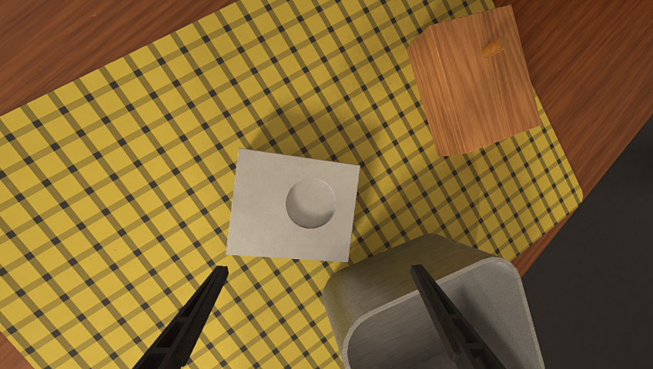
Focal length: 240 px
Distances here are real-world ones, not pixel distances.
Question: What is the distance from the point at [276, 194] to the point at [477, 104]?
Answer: roughly 155mm

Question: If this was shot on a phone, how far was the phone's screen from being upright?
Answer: roughly 79 degrees

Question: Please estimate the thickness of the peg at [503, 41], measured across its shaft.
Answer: roughly 8mm

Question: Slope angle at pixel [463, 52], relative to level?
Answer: roughly 0 degrees

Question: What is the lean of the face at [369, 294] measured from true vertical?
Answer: roughly 0 degrees

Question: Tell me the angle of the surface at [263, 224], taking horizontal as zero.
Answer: roughly 0 degrees

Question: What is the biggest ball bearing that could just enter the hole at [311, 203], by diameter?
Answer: roughly 33mm

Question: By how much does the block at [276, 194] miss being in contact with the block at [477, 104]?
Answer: roughly 75mm

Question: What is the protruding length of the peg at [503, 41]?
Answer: roughly 14mm

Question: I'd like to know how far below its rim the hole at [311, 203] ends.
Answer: roughly 6mm

